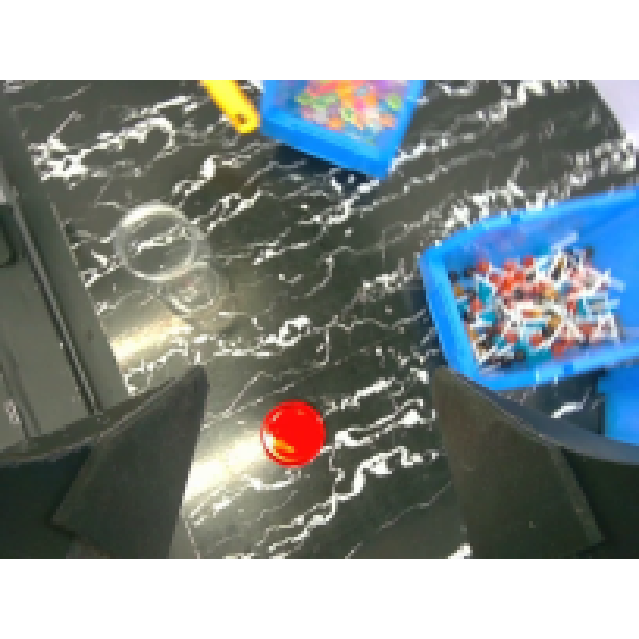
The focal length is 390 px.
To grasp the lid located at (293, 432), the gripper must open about seven centimetres.
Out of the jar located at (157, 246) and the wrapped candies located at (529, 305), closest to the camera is the jar.
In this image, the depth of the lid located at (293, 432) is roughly forty centimetres.
